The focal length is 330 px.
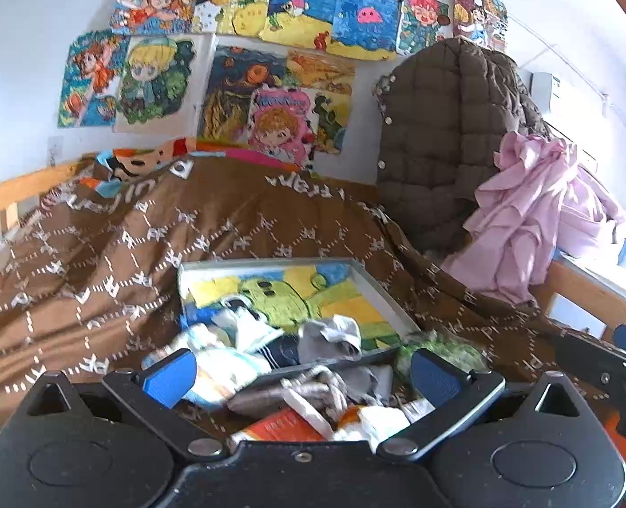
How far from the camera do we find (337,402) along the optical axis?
34.1 cm

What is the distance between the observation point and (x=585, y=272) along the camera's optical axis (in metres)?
0.478

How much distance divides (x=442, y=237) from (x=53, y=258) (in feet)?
2.818

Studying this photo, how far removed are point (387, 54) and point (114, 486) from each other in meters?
1.347

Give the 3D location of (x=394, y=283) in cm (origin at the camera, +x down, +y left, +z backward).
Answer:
(6.2, -17.2, -68.9)

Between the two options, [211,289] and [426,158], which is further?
[426,158]

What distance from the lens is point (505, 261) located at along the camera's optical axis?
0.576m

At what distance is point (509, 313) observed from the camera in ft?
1.613

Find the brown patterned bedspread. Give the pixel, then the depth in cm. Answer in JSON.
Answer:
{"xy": [122, 254], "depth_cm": 45.9}

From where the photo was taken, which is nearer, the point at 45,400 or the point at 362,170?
the point at 45,400

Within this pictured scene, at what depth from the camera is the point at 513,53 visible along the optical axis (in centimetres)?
120.7

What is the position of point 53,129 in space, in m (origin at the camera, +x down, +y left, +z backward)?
(-0.474, 0.939, -0.877)

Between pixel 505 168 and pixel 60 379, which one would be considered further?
pixel 505 168

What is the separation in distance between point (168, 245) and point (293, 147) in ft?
2.338

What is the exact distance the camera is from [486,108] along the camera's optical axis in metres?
0.712

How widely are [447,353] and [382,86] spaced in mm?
888

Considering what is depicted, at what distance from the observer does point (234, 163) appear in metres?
0.765

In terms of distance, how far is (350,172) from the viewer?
3.993 ft
